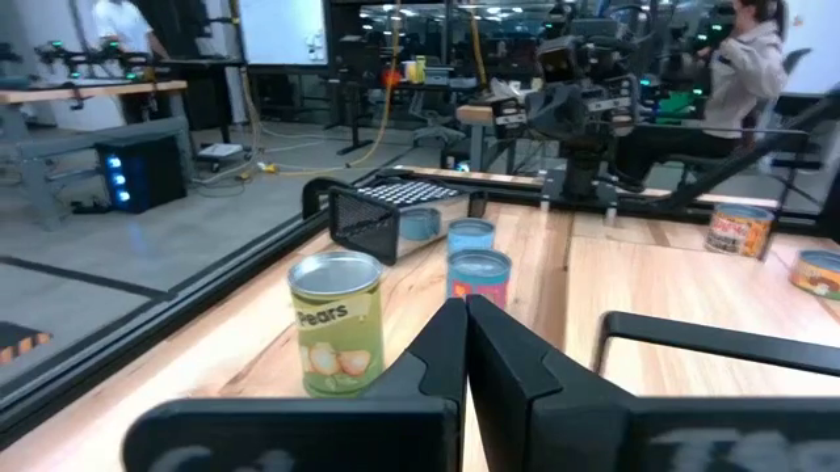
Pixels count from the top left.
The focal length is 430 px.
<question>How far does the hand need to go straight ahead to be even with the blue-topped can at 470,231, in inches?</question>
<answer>It's 14.0 in.</answer>
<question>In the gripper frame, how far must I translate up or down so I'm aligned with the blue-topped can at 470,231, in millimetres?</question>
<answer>You'd move 98 mm down.</answer>
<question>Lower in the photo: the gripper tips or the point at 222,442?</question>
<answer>In the photo, the point at 222,442 appears lower than the gripper tips.</answer>
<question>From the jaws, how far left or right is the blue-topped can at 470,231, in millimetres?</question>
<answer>From here, 40 mm to the right.</answer>
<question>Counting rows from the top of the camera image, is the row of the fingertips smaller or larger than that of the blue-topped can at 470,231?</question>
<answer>The row number is larger for the fingertips.</answer>
